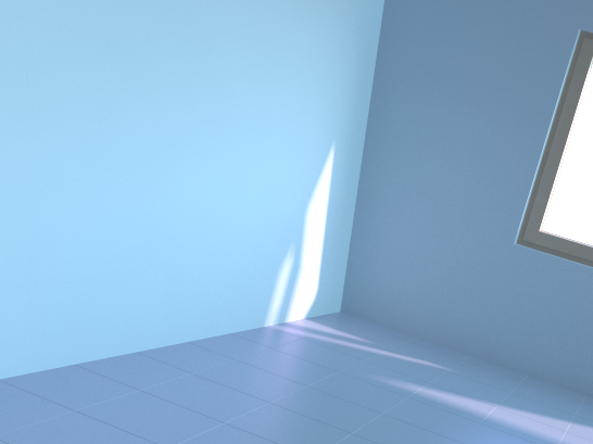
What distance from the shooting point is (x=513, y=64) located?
18.0 ft

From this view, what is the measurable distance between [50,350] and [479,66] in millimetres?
3143

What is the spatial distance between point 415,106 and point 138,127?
98.9 inches

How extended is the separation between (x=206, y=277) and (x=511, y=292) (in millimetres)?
2026

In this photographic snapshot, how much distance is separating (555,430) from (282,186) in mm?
1781

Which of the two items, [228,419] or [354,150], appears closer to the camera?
[228,419]

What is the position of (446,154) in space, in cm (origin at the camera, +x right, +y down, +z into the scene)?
(89, -40, 565)

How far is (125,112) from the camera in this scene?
3.50m

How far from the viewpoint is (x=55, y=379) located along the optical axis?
11.3 feet

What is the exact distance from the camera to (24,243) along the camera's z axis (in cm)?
322

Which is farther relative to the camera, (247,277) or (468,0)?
(468,0)

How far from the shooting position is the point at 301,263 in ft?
17.1

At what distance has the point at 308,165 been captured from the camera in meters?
5.10

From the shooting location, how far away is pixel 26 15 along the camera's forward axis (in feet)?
9.71

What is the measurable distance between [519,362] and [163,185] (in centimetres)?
263

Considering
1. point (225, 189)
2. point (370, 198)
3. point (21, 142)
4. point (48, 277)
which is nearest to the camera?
point (21, 142)

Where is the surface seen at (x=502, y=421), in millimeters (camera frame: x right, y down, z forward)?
(949, 923, 4342)

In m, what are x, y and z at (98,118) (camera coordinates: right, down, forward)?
(-0.66, -0.35, 3.37)

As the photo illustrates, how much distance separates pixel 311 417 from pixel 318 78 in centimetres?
200

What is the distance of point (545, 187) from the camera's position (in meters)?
5.48

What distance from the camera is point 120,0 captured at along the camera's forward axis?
11.0 ft

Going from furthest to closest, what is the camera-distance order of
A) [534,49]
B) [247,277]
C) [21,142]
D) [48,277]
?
[534,49] > [247,277] > [48,277] > [21,142]
